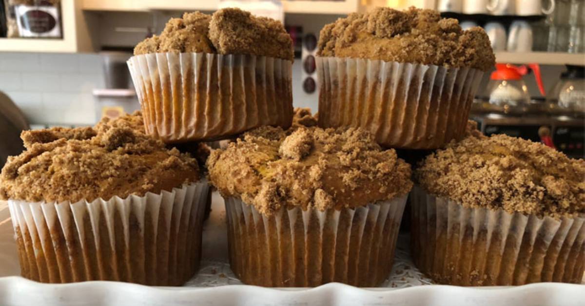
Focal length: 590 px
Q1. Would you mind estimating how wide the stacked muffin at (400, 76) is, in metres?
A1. ~0.076 metres

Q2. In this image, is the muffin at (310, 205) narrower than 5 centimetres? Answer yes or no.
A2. No

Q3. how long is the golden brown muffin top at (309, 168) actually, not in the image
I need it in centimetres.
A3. ~8.3 centimetres

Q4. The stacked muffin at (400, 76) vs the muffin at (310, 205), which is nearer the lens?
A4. The muffin

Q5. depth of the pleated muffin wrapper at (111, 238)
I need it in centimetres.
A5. ~24.5 centimetres

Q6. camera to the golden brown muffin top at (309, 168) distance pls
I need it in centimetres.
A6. ~23.9 centimetres

